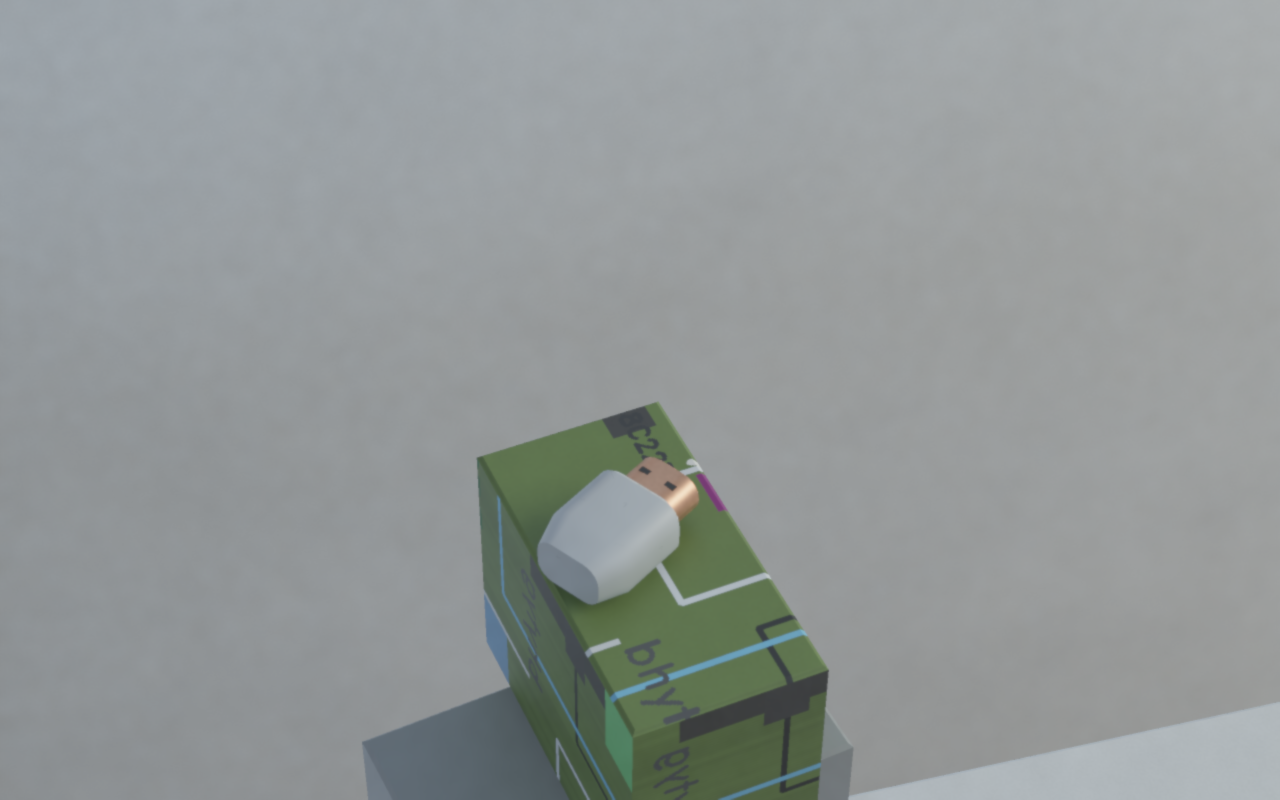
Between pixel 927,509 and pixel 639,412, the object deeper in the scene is pixel 927,509.
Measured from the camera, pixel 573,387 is 87.8 cm away.
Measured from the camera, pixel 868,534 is 97.1 cm away.
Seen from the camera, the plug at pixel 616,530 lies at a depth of 43.2 cm.
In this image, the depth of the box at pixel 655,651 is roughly 42.9 cm.
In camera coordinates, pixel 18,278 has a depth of 78.6 cm.
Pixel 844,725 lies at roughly 104.7 cm from the camera.
